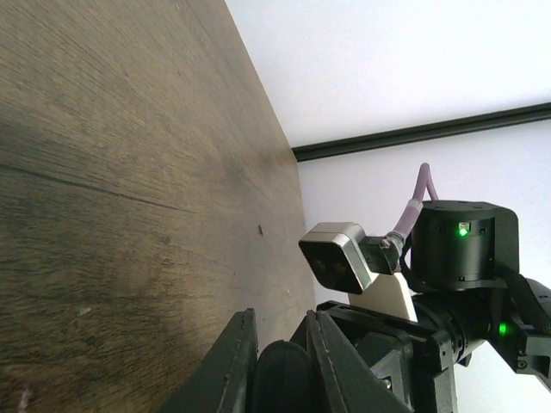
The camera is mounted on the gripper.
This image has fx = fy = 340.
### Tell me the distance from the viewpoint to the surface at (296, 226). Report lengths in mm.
The depth is 581mm.

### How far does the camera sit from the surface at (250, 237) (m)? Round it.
Roughly 0.27m.

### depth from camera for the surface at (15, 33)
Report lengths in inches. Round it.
I'd say 3in.

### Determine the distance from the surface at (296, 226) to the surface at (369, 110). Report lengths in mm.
Estimated: 278mm.

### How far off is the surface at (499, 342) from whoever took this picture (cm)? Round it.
It's roughly 25cm from the lens.

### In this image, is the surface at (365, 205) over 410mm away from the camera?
yep

